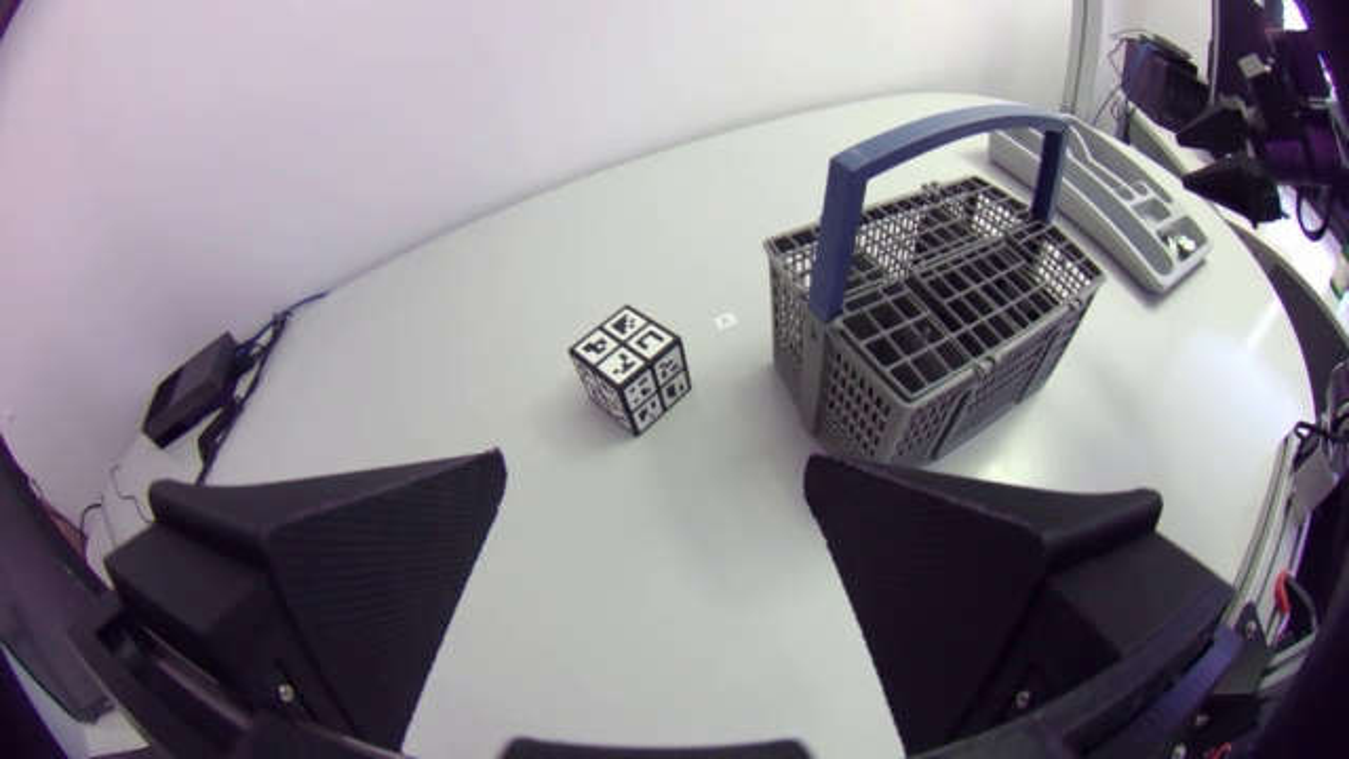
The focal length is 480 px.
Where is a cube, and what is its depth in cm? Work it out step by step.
Pixel: (629, 351)
Endpoints: (599, 326), (669, 408)
Apparent size = √((669 − 599)² + (408 − 326)²) = 108 px
Physical size ≈ 8.0 cm
Depth = focal length × physical size / apparent size = 480 × 8.0 / 108 = 35.6 cm
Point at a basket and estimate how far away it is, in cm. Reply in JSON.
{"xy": [934, 285], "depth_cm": 24.6}
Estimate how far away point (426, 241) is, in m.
0.66
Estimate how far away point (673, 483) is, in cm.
32.5
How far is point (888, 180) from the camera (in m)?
0.54
